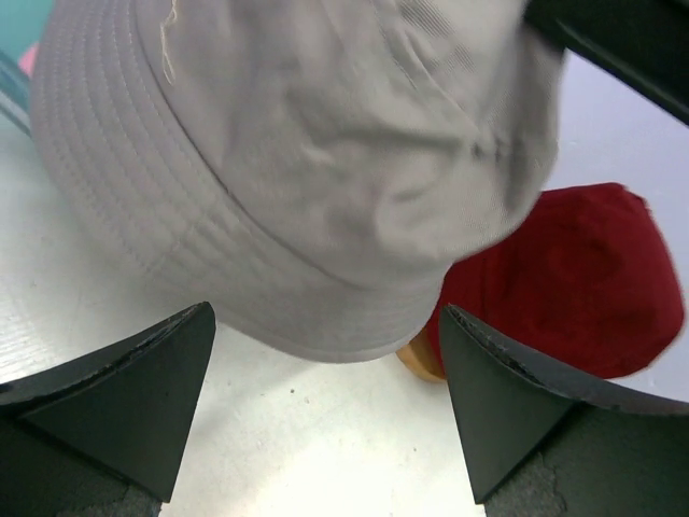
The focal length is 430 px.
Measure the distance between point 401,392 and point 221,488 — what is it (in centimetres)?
19.9

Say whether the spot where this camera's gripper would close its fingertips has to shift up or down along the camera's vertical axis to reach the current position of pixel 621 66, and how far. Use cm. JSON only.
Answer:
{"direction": "up", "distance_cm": 7.8}

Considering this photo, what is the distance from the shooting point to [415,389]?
441mm

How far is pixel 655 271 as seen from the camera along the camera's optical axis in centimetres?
30.6

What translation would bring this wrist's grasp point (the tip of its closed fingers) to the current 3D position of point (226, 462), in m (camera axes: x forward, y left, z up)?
(0.147, 0.077, -0.123)

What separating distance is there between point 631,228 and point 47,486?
365 millimetres

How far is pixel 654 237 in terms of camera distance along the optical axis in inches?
12.70

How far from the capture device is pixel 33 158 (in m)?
0.274

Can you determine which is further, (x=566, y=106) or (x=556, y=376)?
(x=566, y=106)

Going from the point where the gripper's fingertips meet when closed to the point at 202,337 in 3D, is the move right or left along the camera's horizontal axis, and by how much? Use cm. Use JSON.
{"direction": "left", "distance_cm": 4.0}

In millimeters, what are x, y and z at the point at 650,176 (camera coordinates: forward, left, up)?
(534, -394, 111)

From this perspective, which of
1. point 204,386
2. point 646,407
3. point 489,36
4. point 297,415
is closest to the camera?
point 646,407

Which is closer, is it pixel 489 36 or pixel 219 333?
pixel 489 36

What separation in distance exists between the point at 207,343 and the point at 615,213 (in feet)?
1.025

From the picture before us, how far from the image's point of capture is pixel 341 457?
0.359 m

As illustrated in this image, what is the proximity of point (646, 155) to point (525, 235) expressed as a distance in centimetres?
33.6

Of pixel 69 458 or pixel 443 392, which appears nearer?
pixel 69 458

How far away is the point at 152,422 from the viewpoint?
101 mm

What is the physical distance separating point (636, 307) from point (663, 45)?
229 mm

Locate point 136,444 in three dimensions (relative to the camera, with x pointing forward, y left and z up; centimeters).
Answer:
(9.4, 4.6, -4.1)

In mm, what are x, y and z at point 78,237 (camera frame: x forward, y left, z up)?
(278, 175, 17)

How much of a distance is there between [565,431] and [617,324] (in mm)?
288

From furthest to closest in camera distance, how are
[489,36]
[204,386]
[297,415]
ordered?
1. [297,415]
2. [204,386]
3. [489,36]

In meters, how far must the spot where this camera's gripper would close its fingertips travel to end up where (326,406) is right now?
0.240

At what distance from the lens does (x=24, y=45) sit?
218mm

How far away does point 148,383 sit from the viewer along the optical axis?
0.099 m

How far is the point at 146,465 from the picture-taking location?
0.099 meters
